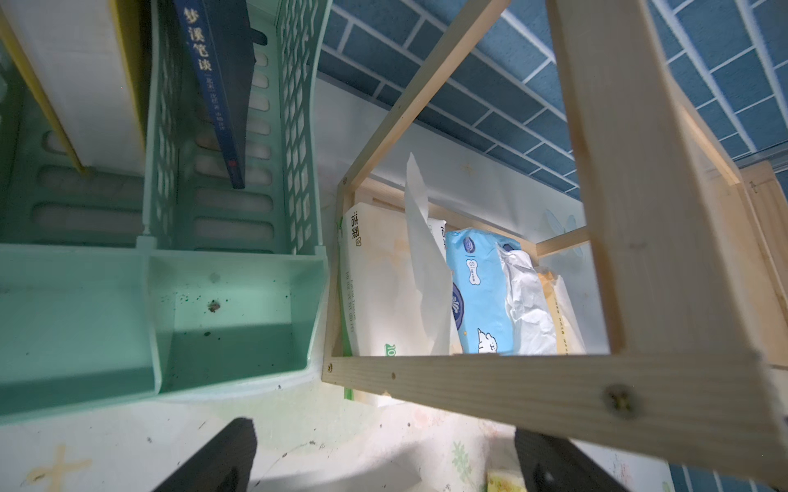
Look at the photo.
The forward distance from the fingertips along the approach axis to the blue pack is 12.6 centimetres.
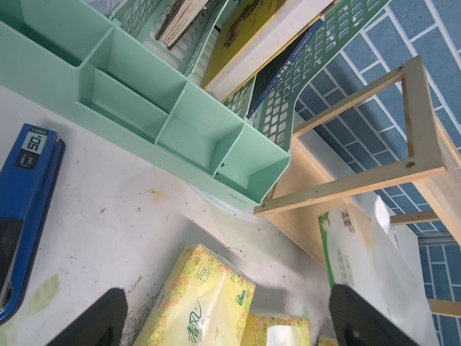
The forward distance from the fingertips along the approach axis to the pale yellow pack at 199,311 is 7.1 centimetres.
